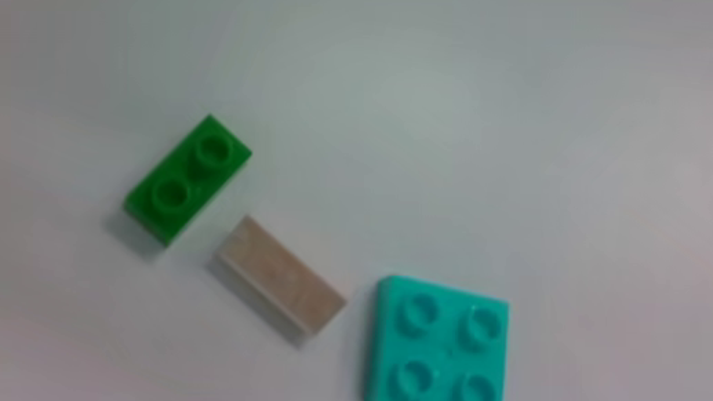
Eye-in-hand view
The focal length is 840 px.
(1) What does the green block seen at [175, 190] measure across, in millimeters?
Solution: roughly 15 mm
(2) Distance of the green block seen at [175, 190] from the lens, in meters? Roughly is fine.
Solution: It's 0.20 m away.
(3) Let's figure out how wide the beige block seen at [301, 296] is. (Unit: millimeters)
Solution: My estimate is 12 mm.
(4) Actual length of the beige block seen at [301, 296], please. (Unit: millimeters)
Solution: 30 mm.
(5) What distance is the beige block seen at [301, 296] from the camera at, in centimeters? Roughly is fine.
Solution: The beige block seen at [301, 296] sits about 20 cm away.
